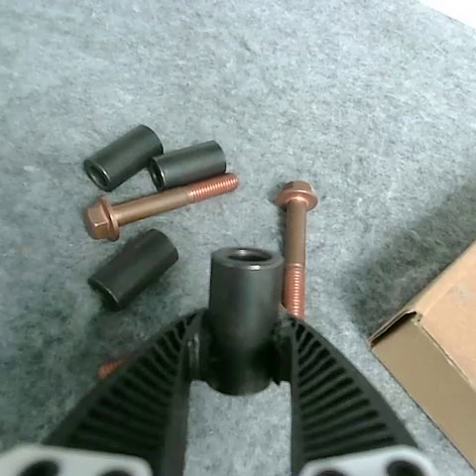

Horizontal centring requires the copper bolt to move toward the right.
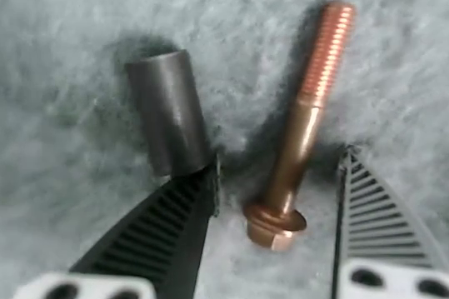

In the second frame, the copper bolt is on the right.
